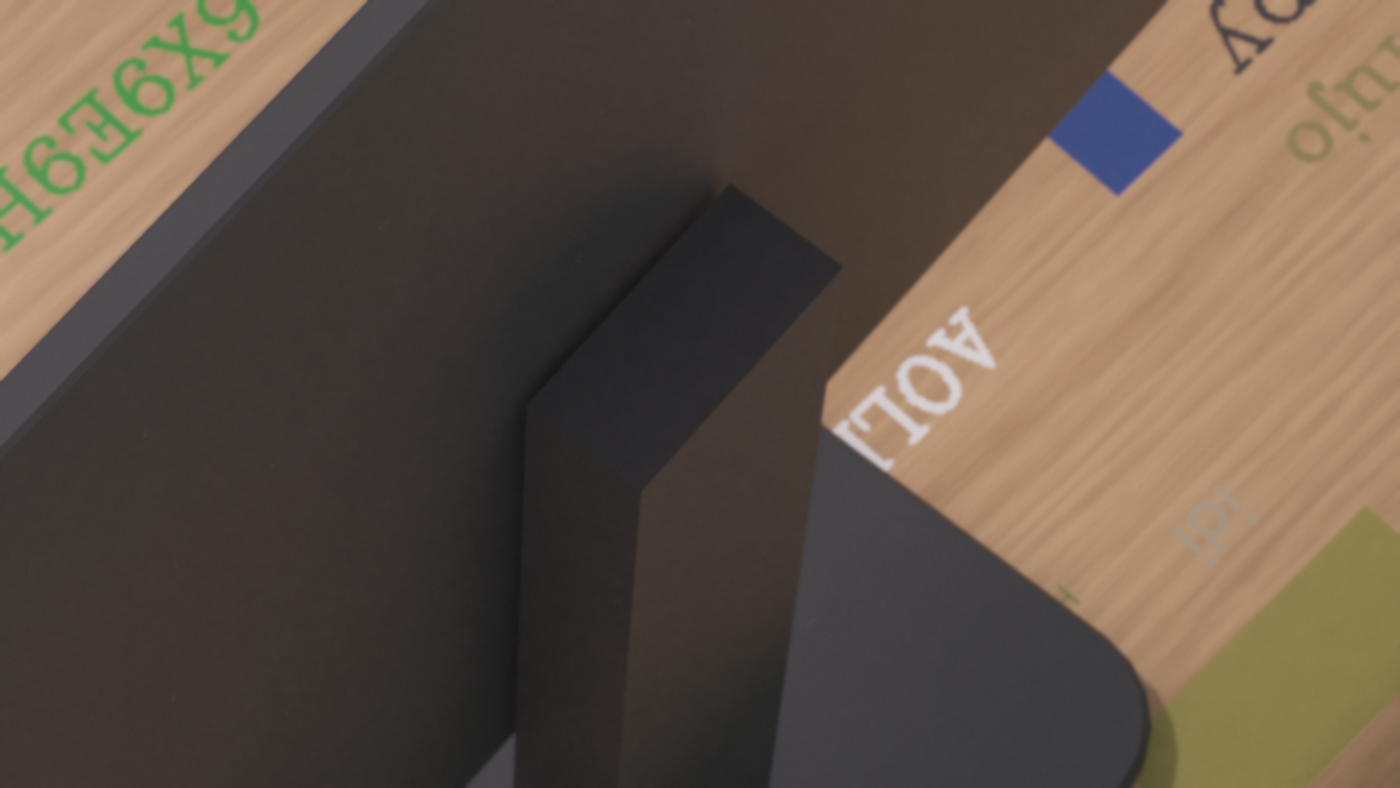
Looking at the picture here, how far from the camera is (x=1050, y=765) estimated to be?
127.4 centimetres

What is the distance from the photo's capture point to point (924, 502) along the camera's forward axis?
51.19 inches

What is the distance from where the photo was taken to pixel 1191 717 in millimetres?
1291

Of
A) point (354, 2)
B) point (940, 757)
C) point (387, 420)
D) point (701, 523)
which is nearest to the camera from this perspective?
point (387, 420)

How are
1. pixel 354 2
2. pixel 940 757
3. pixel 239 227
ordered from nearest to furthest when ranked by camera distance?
pixel 239 227
pixel 940 757
pixel 354 2

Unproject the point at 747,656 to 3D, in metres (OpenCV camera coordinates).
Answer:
(0.009, 0.051, 1.149)

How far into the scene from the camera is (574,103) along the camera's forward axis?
0.93m

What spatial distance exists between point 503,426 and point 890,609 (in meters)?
0.29

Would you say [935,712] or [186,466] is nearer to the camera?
[186,466]

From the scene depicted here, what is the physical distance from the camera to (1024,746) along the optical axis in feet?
4.19

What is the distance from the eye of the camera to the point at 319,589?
0.98m

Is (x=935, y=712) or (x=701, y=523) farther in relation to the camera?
(x=935, y=712)

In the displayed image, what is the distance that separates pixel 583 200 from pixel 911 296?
0.37 metres

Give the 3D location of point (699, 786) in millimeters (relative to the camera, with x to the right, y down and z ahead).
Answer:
(0, 78, 1187)

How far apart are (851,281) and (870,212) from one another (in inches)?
0.98

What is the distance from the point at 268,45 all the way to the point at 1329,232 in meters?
0.24

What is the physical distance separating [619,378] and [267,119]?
184 millimetres

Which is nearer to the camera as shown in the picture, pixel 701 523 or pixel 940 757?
pixel 701 523

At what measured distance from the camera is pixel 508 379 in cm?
99.5

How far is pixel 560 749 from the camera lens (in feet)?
3.72

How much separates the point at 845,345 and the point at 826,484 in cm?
12.6

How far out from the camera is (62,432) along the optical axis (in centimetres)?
82.7

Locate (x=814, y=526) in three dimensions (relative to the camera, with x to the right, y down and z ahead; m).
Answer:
(0.025, 0.029, 1.295)
